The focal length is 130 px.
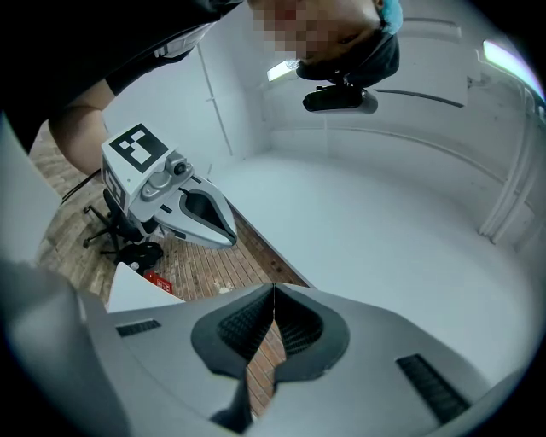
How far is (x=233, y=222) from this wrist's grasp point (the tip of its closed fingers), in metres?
0.098

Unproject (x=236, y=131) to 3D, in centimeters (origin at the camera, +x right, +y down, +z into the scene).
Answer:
(-77.9, -181.5, 233.8)

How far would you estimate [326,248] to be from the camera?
74.6cm

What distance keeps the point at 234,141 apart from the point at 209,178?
0.959 metres

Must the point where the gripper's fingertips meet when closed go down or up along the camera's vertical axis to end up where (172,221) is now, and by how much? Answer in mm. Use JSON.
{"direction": "up", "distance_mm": 50}

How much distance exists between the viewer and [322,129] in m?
1.700

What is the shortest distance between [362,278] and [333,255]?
20.2 cm

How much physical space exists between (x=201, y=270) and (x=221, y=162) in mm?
2260

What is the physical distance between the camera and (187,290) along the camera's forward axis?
836 millimetres

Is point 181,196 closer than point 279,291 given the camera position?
No

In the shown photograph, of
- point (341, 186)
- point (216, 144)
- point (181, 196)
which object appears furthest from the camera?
point (216, 144)

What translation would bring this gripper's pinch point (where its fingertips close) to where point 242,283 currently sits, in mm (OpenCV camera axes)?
(-212, 402, 724)

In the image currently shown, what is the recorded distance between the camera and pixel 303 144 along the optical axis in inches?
84.58

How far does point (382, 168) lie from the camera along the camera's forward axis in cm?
128.4

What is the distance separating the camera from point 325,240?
79.2 centimetres

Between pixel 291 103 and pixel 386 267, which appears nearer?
pixel 386 267

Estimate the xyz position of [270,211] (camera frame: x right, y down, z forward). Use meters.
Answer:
(-0.028, -0.066, 1.134)

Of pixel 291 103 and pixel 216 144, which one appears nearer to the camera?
pixel 291 103

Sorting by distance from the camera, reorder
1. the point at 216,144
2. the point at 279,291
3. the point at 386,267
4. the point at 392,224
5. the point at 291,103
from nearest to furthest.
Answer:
the point at 279,291
the point at 386,267
the point at 392,224
the point at 291,103
the point at 216,144

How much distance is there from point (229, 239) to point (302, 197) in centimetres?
110.5

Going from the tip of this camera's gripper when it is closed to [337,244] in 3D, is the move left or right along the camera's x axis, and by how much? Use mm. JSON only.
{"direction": "right", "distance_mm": 403}

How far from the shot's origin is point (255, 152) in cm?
279.5

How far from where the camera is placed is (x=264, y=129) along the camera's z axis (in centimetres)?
263.8

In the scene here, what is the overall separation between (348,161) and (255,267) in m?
1.855

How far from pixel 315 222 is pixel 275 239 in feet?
1.040

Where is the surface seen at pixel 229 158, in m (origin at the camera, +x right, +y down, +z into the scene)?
(-0.944, -1.292, 2.528)

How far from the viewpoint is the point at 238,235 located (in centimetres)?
120.6
